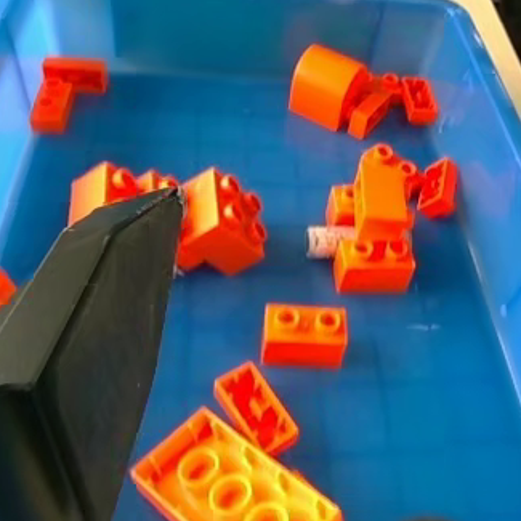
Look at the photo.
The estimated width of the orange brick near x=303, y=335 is 22 millimetres.
